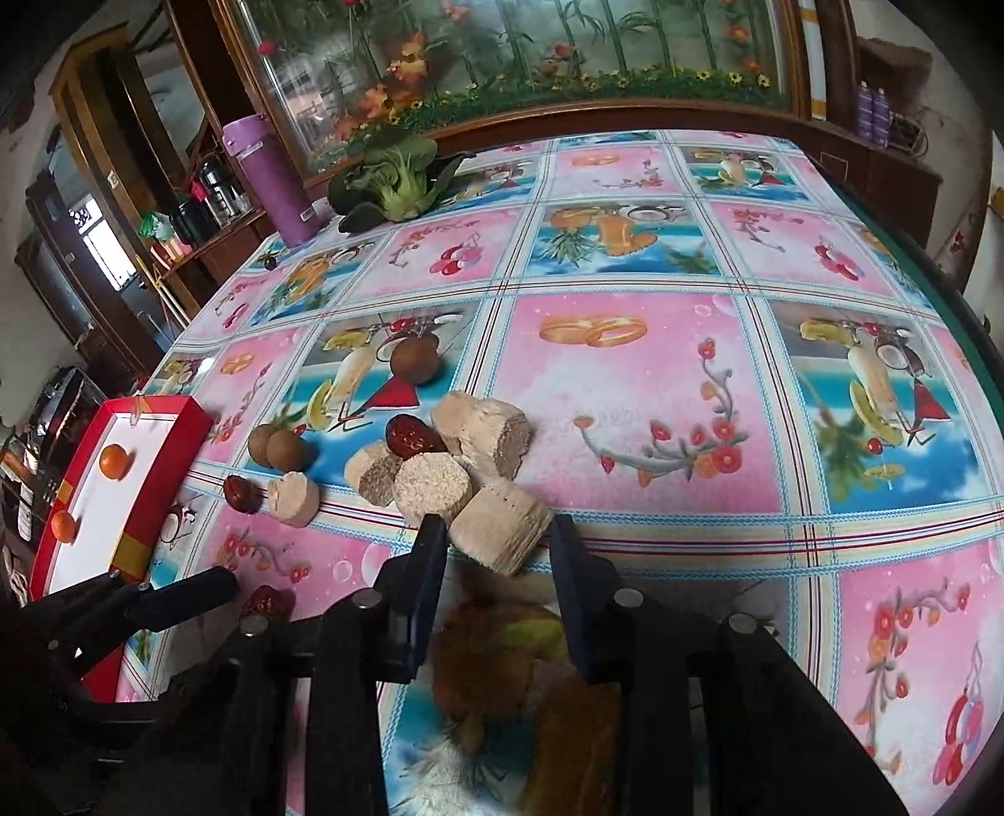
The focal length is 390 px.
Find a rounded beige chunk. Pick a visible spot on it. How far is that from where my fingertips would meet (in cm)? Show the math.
Where the fingertips would meet: pixel (500, 531), depth ~ 12.9 cm
Rounded beige chunk: pixel (430, 483), depth ~ 13.7 cm
Ahead = object depth - fingertip depth = 13.7 - 12.9 = 0.8 cm
Right of the fingertips ~ -2.5 cm
Down from the fingertips ~ -1.5 cm
Distance = sqrt(ahead**2 + right**2 + down**2) = sqrt(0.8**2 + (-2.5)**2 + (-1.5)**2) = 3.0 cm
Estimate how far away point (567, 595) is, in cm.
8.5
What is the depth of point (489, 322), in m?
0.210
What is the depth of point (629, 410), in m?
0.152
